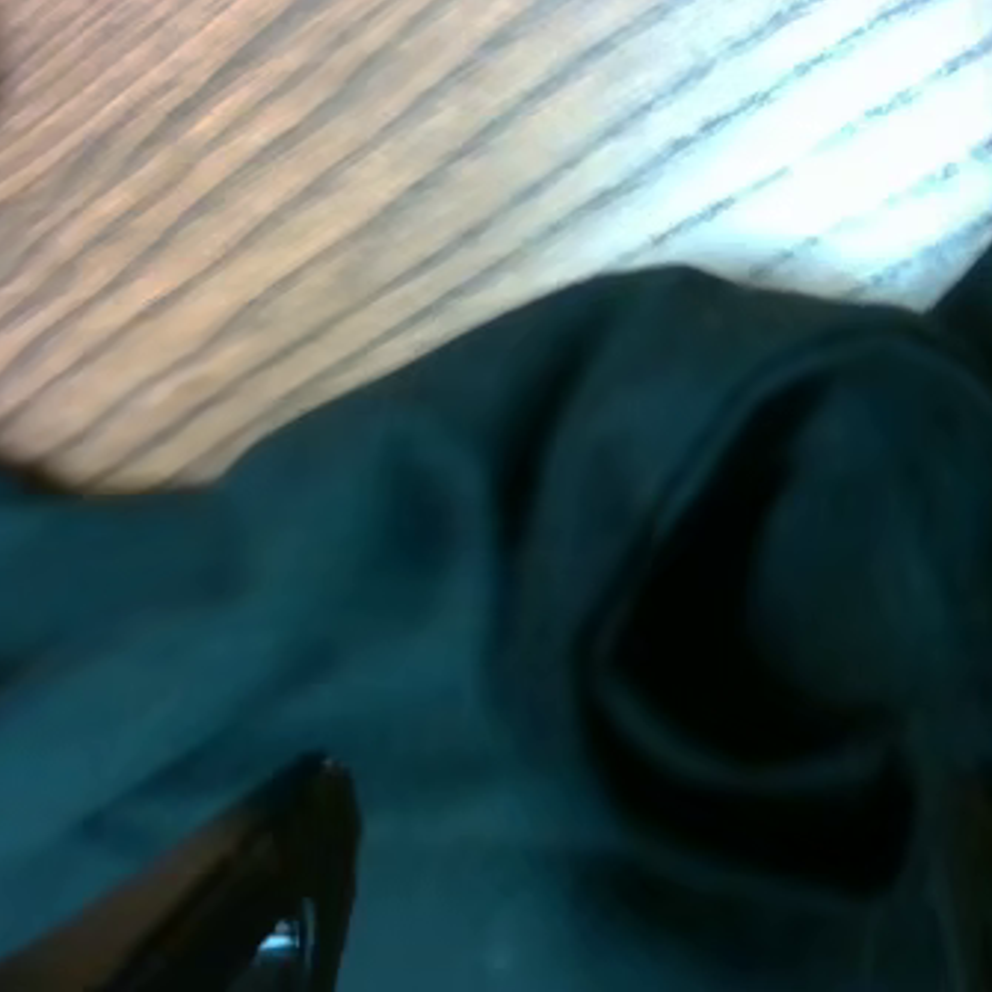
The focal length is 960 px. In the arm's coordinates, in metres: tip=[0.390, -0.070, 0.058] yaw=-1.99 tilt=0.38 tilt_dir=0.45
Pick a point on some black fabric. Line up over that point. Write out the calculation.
Black fabric: pixel (732, 558)
Spot straight below the gripper: (760, 603)
Offset right in the image ≈ -0.005 m
Offset up in the image ≈ 0.008 m
Image right, in the arm's axes = (cos(yaw), sin(yaw)) = (cos(-1.99), sin(-1.99)) = (-0.407, -0.913)
Image up, in the arm's axes = (-sin(yaw), cos(yaw)) = (0.913, -0.407)
Move = offset right × image right + offset up × image up = -0.005 × (-0.407, -0.913) + 0.008 × (0.913, -0.407) = (0.009, 0.001) m
New position = tip + move = (0.390, -0.070) + (0.009, 0.001) = (0.399, -0.069) m
Length of the move = √(0.009² + 0.001²) = 0.009 m
Lined up to begin with (within 0.02 m)? 0.009 < 0.02, so yes
